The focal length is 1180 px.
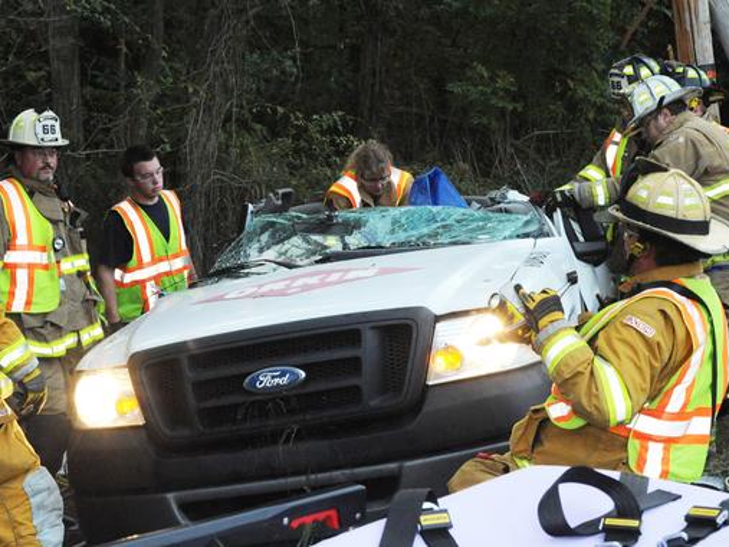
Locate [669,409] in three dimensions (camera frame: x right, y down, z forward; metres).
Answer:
(0.88, 0.39, 3.41)

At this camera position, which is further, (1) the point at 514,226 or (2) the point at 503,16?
(2) the point at 503,16

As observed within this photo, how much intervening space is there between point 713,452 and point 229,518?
3.53 meters

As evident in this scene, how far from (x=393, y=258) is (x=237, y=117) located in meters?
6.55

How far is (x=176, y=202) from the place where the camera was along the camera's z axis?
23.0 ft

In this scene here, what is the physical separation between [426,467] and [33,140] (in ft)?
9.43

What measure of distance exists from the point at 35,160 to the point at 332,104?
417 inches

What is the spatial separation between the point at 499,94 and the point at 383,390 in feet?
37.4

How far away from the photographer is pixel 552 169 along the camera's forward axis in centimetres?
1560

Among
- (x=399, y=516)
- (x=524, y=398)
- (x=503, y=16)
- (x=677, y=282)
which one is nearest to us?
(x=399, y=516)

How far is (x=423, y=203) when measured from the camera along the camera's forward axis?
6550 millimetres

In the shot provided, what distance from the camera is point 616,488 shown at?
105 inches

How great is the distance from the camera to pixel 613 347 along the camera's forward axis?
3.29 m

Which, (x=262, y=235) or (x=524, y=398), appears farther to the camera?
(x=262, y=235)

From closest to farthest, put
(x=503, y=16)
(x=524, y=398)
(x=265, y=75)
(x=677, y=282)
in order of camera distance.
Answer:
(x=677, y=282) < (x=524, y=398) < (x=265, y=75) < (x=503, y=16)

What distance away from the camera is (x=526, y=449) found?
3.62 metres

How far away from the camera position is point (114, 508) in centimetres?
436

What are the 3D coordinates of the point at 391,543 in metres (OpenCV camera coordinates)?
(0.06, 0.60, 2.61)

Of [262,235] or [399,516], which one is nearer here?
[399,516]

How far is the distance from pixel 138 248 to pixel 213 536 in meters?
3.93

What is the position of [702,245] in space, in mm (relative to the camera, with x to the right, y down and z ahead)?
(972, -81, 3415)

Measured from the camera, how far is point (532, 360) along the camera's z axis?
168 inches

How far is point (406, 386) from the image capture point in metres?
4.14
